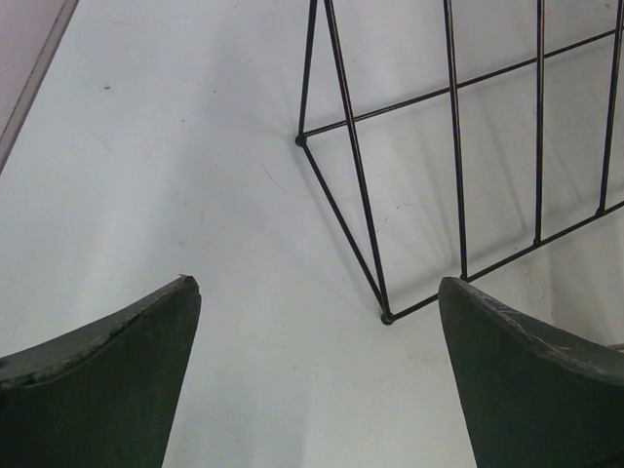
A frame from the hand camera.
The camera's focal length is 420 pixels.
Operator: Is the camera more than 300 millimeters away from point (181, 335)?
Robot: no
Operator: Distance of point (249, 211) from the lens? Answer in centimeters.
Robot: 39.5 centimeters
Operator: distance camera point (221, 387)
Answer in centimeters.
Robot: 33.9 centimeters
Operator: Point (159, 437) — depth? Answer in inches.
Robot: 4.5 inches
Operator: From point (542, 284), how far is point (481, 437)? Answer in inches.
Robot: 13.5 inches
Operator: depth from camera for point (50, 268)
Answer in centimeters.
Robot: 35.8 centimeters
